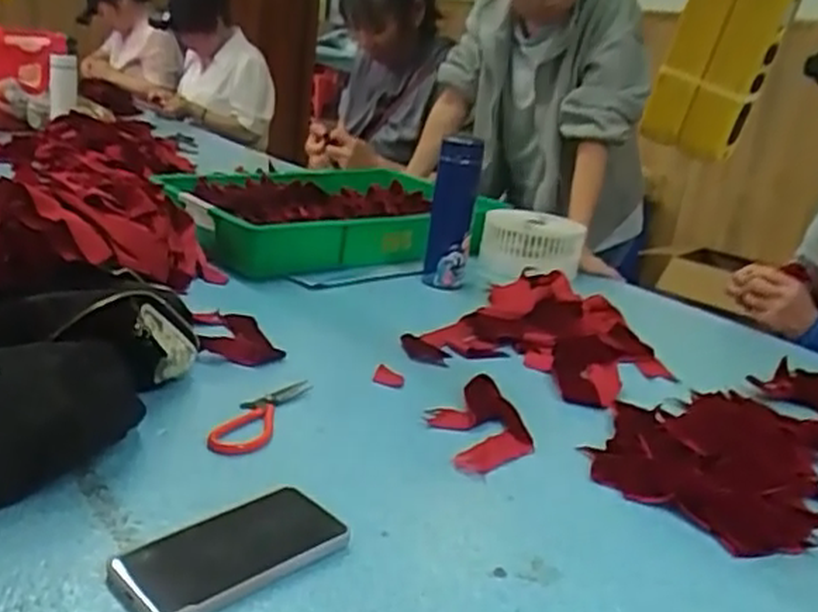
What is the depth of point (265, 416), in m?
0.775
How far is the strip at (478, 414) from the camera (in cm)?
79.7
